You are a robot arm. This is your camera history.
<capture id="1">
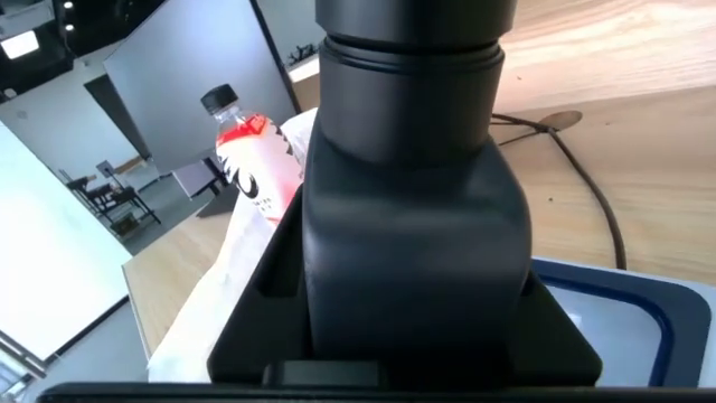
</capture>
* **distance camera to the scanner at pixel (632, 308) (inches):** 5.7
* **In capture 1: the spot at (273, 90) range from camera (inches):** 25.0
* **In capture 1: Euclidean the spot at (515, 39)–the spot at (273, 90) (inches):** 15.3
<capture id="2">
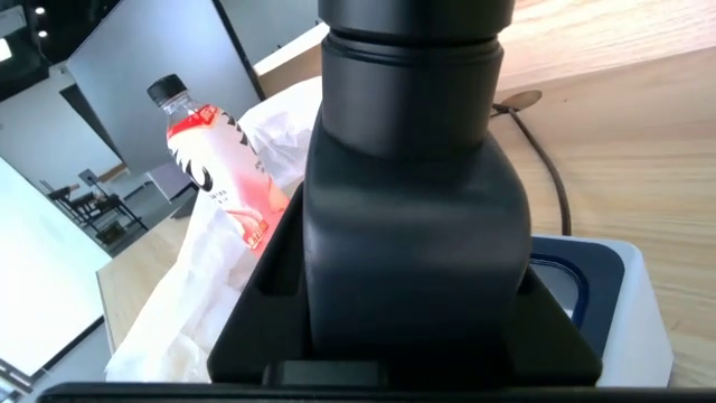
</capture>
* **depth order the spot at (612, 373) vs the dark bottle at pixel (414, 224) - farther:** spot at (612, 373)
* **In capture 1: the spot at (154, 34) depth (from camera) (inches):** 26.8
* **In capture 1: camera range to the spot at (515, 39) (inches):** 16.6
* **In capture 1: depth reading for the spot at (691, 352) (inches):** 4.9
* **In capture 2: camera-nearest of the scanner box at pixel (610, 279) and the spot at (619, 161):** scanner box at pixel (610, 279)
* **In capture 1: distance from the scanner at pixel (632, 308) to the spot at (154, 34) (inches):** 31.6
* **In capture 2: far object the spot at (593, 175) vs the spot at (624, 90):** spot at (624, 90)
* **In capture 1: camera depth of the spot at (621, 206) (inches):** 11.0
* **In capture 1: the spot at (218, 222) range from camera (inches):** 29.8
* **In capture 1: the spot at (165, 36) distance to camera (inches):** 26.4
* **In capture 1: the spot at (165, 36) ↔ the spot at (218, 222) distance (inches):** 14.2
